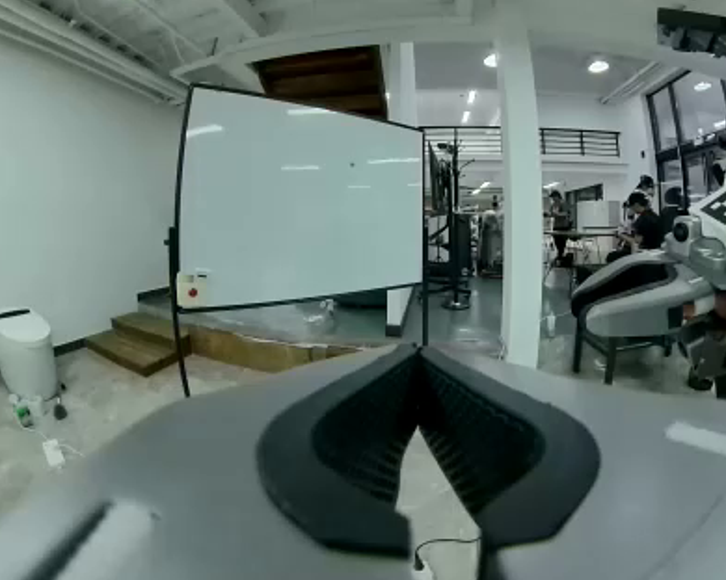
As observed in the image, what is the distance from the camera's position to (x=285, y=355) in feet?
7.419

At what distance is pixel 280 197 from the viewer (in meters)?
1.149

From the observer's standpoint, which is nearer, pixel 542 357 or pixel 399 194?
pixel 399 194

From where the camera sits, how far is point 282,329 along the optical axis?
2.450 metres

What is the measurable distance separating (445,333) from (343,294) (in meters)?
1.154

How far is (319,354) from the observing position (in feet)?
7.089

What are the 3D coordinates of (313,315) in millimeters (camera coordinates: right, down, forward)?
(-475, 248, 2811)

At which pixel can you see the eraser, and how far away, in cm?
[194,289], 98.9 cm

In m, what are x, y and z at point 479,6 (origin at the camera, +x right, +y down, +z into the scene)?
(0.795, -2.051, 1.257)

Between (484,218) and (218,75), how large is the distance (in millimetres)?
4096

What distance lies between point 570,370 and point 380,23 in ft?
10.070

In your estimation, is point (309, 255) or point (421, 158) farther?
point (421, 158)

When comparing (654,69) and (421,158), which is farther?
(654,69)

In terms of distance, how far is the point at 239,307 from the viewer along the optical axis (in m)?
1.168

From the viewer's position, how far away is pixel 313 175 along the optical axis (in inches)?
46.75

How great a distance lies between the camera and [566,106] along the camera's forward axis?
4.306 m

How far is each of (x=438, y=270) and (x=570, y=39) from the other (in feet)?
9.638

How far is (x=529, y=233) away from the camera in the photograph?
5.185 feet
